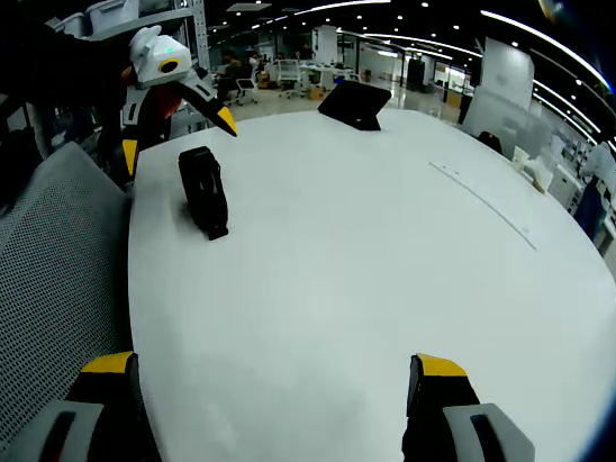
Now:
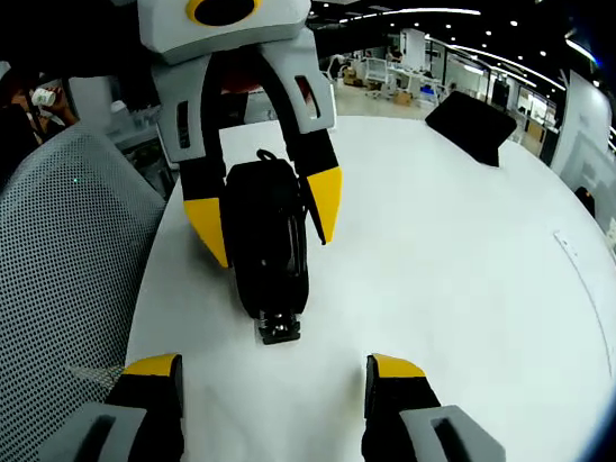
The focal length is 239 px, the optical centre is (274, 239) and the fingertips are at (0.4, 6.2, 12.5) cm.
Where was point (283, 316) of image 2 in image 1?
[218, 226]
